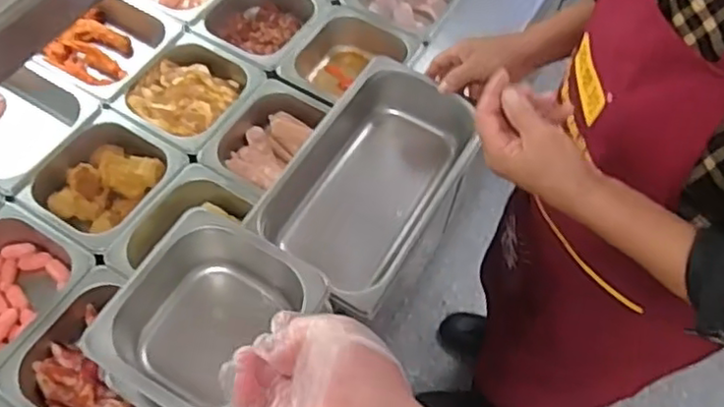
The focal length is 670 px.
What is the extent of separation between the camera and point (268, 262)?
66.5cm

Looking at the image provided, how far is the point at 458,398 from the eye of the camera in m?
1.454

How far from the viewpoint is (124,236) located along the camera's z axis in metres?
0.805

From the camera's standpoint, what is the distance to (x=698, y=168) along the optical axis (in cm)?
54.5

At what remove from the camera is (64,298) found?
2.503ft

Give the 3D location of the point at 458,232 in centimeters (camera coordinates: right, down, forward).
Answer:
(24.7, 7.3, 171.8)

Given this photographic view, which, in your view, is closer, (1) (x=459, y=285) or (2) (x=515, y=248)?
(2) (x=515, y=248)

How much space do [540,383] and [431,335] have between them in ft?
2.090

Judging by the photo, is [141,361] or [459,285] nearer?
[141,361]

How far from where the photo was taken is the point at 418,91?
860 mm

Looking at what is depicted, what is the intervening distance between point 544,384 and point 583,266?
0.825ft

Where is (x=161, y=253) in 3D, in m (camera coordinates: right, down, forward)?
(-0.187, 0.046, 0.618)

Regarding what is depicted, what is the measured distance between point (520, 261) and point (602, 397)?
0.200 meters

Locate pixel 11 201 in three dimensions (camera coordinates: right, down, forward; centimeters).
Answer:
(-43.9, -0.3, 81.9)

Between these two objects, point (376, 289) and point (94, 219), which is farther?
point (94, 219)

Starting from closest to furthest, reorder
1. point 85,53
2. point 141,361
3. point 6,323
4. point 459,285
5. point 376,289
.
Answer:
point 141,361 → point 376,289 → point 6,323 → point 85,53 → point 459,285

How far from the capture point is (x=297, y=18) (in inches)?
42.47

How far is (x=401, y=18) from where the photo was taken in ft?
3.620

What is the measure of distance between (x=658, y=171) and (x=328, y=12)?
0.606 meters

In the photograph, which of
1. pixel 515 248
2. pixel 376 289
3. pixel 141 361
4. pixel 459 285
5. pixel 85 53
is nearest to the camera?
pixel 141 361

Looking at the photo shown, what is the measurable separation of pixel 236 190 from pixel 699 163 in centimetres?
54.0

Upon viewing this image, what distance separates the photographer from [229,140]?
3.033 ft

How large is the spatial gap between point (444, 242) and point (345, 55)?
30.98 inches
